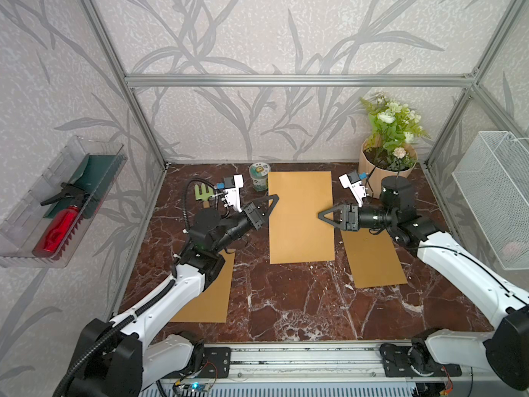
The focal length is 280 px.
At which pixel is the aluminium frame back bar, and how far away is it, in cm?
(304, 79), 97.0 cm
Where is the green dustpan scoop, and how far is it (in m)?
(94, 173), 0.767 m
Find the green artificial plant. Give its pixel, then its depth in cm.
(394, 129), 92.6 cm
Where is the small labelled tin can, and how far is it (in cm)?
(259, 171), 108.6 cm
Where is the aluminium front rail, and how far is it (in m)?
(348, 361), 0.764 m
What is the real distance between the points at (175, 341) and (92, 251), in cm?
42.4
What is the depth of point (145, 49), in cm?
89.3
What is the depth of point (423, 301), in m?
0.86
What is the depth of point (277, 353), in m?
0.78
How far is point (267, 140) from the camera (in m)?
1.18
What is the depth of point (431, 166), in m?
1.25
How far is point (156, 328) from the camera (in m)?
0.47
